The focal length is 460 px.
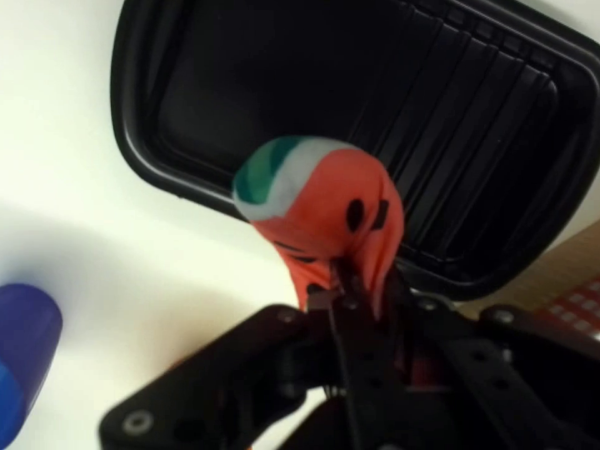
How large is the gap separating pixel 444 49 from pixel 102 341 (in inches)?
10.68

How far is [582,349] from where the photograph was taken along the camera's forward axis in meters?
0.109

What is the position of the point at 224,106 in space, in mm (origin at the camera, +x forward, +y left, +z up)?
(255, 43, 66)

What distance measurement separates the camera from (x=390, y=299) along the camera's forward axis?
0.139m

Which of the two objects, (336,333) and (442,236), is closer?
(336,333)

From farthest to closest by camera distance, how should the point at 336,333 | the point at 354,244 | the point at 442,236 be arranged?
the point at 442,236
the point at 354,244
the point at 336,333

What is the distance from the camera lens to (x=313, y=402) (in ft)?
1.039

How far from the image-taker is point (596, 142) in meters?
0.248

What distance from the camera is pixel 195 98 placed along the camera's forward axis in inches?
9.94

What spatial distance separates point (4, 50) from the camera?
23.9 cm

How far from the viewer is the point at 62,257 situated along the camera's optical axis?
0.898 feet

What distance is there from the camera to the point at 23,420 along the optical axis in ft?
0.721

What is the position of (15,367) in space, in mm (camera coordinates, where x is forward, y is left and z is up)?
(216, 138, -70)

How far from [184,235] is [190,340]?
0.072 m

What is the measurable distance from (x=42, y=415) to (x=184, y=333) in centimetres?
11.8

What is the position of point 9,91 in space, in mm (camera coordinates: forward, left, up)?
(245, 160, 74)

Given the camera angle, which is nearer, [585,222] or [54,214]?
[54,214]

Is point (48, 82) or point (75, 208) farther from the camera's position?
point (75, 208)

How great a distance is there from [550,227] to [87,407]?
1.024 ft

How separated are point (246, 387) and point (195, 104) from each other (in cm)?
19.0

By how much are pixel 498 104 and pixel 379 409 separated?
0.231 meters

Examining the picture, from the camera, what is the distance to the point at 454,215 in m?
0.284

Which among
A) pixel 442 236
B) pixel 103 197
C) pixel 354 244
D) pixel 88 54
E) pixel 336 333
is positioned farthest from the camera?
pixel 442 236
